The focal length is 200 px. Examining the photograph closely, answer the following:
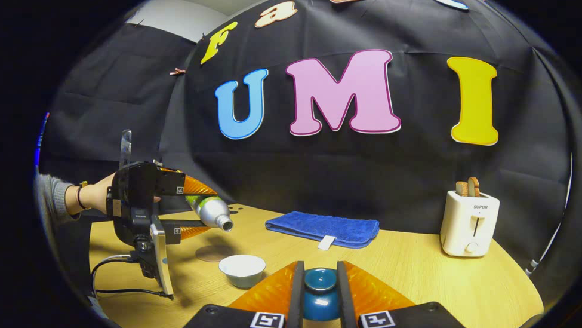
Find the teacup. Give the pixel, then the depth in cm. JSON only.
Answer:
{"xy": [242, 270], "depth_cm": 27.6}

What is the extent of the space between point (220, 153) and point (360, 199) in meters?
0.714

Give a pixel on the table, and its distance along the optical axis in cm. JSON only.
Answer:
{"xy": [425, 277], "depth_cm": 23.4}

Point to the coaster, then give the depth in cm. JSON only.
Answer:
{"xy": [215, 253], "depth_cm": 38.7}

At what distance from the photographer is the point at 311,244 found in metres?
0.479

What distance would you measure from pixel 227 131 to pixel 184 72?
0.972 m

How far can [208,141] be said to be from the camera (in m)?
0.988

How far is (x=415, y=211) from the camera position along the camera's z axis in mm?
472

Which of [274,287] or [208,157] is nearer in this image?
[274,287]

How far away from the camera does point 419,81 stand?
15.51 inches

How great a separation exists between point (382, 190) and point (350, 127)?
0.242 metres

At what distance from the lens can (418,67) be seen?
1.270ft

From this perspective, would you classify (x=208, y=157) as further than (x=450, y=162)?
Yes

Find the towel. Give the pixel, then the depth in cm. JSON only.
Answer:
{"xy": [323, 229], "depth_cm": 54.7}

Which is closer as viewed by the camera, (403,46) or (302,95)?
(403,46)

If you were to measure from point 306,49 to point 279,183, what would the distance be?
604mm

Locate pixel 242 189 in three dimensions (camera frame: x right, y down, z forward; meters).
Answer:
(-0.237, 0.131, 0.892)

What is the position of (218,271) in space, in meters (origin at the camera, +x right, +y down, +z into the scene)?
(-0.158, 0.239, 0.313)

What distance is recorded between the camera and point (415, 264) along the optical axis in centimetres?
29.1

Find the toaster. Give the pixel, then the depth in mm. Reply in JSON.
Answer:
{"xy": [468, 223], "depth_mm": 245}

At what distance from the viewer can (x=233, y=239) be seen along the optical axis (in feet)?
1.671

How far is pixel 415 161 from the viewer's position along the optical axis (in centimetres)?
45.2
